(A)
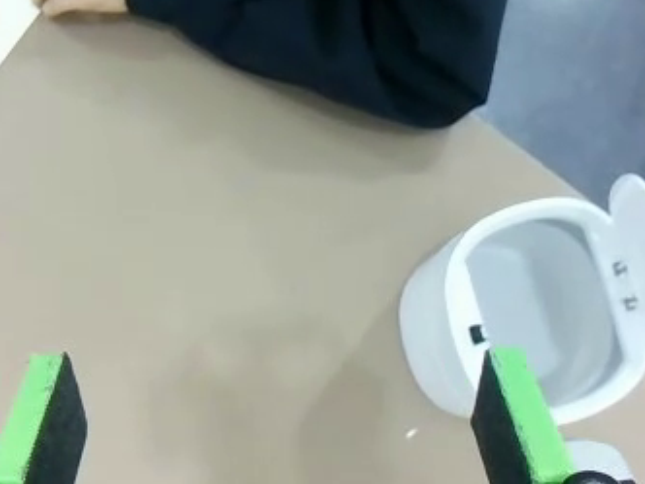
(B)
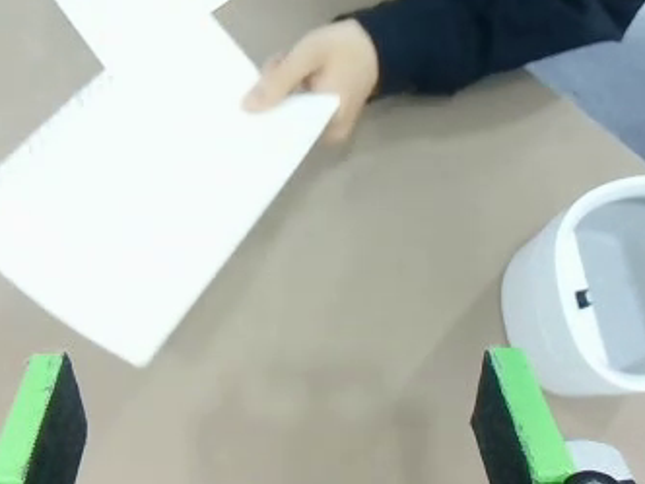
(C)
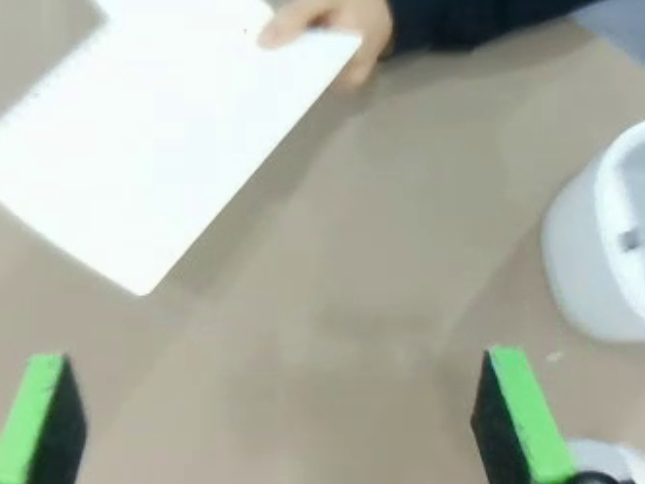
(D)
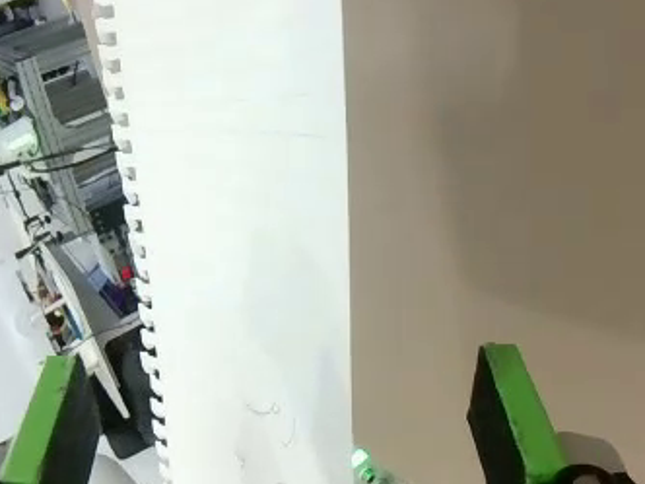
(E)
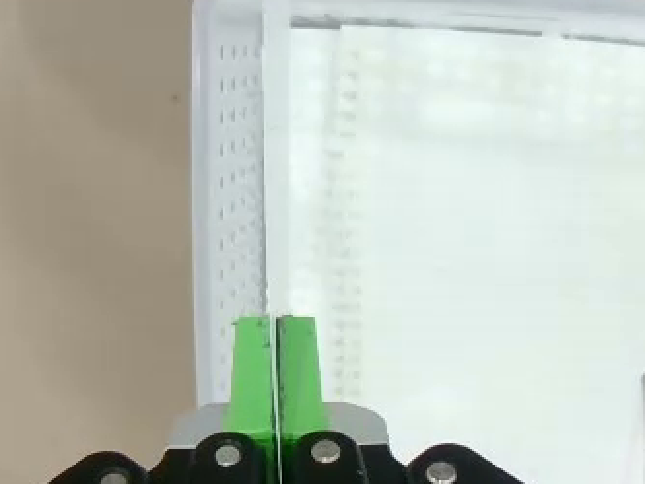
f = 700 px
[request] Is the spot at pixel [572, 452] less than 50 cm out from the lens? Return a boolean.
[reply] True
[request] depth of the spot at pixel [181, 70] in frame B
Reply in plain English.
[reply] The depth is 54.2 cm.
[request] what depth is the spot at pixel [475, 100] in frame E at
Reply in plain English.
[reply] Maybe 27.9 cm.
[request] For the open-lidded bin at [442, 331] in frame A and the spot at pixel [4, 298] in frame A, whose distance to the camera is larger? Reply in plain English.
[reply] That would be the spot at pixel [4, 298] in frame A.
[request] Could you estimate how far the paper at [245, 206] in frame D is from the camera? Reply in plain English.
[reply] Around 17.2 cm.
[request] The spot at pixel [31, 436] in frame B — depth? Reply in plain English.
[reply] About 11.1 cm from the camera.
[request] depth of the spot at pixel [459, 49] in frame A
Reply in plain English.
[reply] Its depth is about 47.3 cm.
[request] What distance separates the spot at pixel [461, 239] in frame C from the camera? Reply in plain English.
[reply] About 51.2 cm from the camera.
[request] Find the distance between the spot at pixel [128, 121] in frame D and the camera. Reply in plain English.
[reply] About 20.8 cm.
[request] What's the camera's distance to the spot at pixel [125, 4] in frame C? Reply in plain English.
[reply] Estimated at 56.3 cm.
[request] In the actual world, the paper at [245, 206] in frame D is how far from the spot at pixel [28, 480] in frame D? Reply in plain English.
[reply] It's about 8.8 cm.
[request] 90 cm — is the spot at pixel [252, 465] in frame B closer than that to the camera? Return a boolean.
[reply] True
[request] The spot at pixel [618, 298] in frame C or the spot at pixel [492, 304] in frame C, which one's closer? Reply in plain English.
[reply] The spot at pixel [618, 298] in frame C is closer.
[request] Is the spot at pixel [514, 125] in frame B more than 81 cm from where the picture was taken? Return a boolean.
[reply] False
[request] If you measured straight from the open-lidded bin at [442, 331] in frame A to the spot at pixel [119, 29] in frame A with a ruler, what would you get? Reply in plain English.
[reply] Estimated: 35.6 cm.
